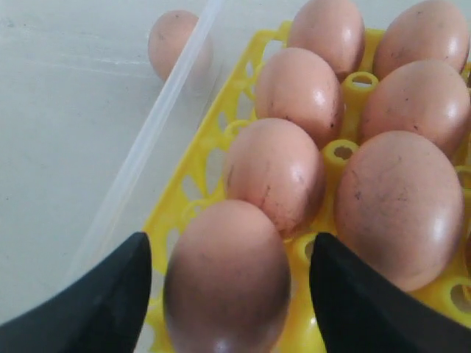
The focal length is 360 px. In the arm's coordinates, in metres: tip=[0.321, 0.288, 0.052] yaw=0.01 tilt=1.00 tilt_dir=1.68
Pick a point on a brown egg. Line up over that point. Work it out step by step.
Brown egg: at (228, 283)
Spot straight below the gripper: (232, 257)
Offset right in the image ≈ 0.000 m
Offset up in the image ≈ -0.013 m
Image right, in the arm's axes = (cos(yaw), sin(yaw)) = (cos(0.01), sin(0.01)) = (1.000, 0.010)
Image up, in the arm's axes = (-sin(yaw), cos(yaw)) = (-0.010, 1.000)
Move = offset right × image right + offset up × image up = 0.000 × (1.000, 0.010) + (-0.013) × (-0.010, 1.000) = (0.000, -0.013) m
New position = tip + move = (0.321, 0.288) + (0.000, -0.013) = (0.321, 0.275) m
Length of the move = √(0.000² + (-0.013)²) = 0.013 m
Already lined up (within 0.02 m)? 0.013 < 0.02, so yes
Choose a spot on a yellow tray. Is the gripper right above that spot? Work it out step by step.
Yellow tray: at (447, 294)
Spot straight below the gripper: (232, 257)
Offset right in the image ≈ 0.068 m
Offset up in the image ≈ -0.010 m
Image right, in the arm's axes = (cos(yaw), sin(yaw)) = (cos(0.01), sin(0.01)) = (1.000, 0.010)
Image up, in the arm's axes = (-sin(yaw), cos(yaw)) = (-0.010, 1.000)
Move = offset right × image right + offset up × image up = 0.068 × (1.000, 0.010) + (-0.010) × (-0.010, 1.000) = (0.068, -0.009) m
New position = tip + move = (0.321, 0.288) + (0.068, -0.009) = (0.389, 0.279) m
Length of the move = √(0.068² + (-0.009)²) = 0.069 m
Lined up (within 0.02 m)? 0.069 ≥ 0.02, so no
